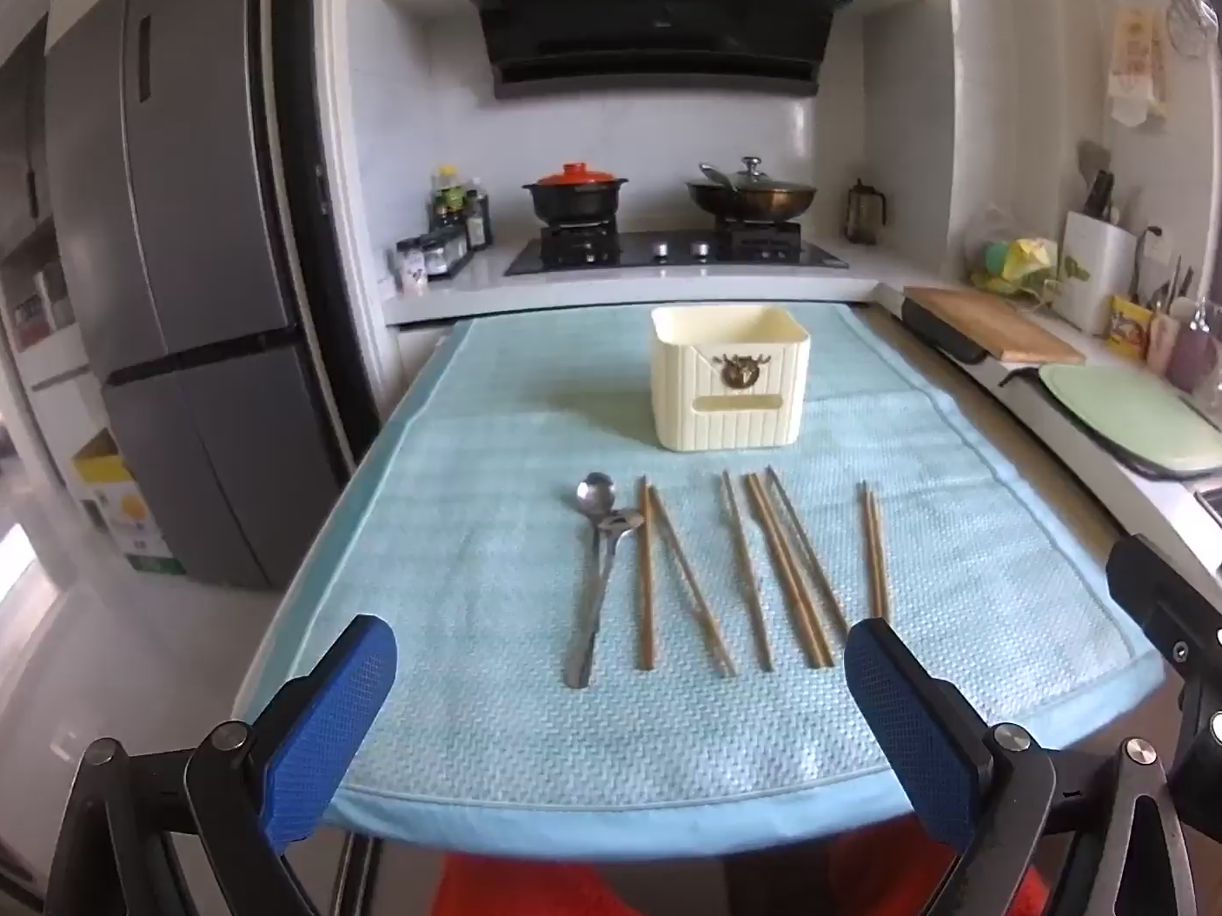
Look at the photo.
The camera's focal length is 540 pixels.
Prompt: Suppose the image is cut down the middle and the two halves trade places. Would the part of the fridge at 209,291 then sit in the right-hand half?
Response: Yes

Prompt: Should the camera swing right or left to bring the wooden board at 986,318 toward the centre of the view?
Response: Right

